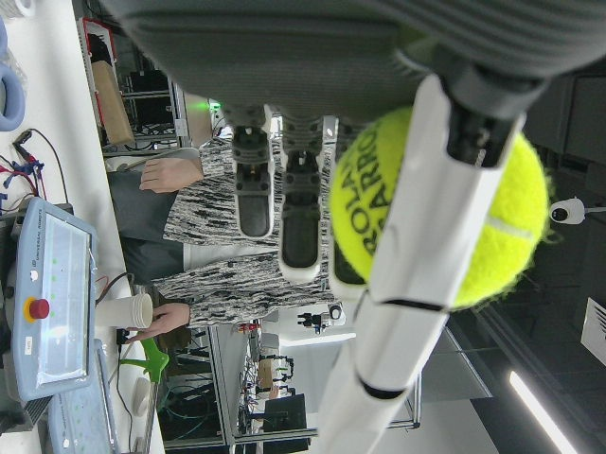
Measured from the camera, the point at (507, 207) is 3.4 inches away.
Measured from the camera, the point at (346, 43) is 3.0 inches away.
The distance from the point at (476, 130) to the point at (291, 301) is 52.1 inches.
In this image, the depth of the point at (291, 301) is roughly 53.7 inches.
